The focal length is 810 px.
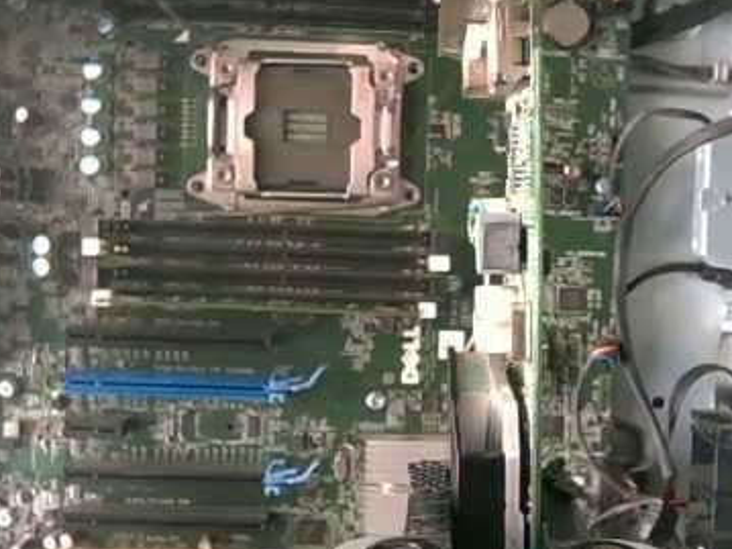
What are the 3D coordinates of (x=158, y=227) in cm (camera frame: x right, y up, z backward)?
(-9.0, 2.1, -36.4)

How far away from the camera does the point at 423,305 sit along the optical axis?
0.345m

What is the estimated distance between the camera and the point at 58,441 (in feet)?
1.243

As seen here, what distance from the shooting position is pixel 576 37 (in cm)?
34.2

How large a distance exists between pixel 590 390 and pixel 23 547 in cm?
26.3

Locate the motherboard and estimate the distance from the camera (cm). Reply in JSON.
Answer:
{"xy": [213, 341], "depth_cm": 36.5}

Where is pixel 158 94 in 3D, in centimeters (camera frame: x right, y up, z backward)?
(-9.0, 7.9, -36.1)

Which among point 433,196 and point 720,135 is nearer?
point 720,135

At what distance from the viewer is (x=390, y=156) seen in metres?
0.353

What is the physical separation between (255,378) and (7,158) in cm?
14.6

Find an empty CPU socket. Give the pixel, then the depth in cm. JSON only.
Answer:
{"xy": [302, 119], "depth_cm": 35.7}

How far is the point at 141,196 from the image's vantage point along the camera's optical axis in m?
0.367

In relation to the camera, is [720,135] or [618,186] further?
[618,186]

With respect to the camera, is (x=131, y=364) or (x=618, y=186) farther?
(x=131, y=364)

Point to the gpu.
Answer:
[508,341]

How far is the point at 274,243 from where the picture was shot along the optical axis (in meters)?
0.361

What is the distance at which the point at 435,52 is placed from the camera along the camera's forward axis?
35.2 cm

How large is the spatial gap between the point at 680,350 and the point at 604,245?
0.211 feet

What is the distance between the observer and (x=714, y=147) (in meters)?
0.268

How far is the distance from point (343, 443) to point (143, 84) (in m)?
0.181
